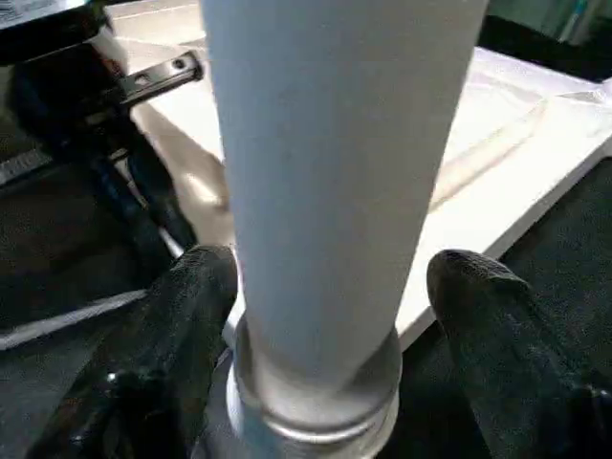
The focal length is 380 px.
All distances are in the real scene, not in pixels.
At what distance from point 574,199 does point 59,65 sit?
0.968 ft

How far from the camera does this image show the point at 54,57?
0.157 meters

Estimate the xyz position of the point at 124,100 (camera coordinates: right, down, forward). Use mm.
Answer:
(-84, -62, 174)

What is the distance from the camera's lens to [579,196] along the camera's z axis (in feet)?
0.787

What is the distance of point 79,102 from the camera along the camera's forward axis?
0.167 metres

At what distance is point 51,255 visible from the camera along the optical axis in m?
0.199

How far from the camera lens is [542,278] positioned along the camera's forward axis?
0.192m

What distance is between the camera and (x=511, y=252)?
206mm

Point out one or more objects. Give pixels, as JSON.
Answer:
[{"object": "tube", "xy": [335, 143]}]

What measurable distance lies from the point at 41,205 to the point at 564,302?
0.299 m

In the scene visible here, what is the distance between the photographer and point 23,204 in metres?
0.230

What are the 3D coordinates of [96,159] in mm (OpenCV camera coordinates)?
(-101, -36, 180)

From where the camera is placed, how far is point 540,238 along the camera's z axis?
0.213 m
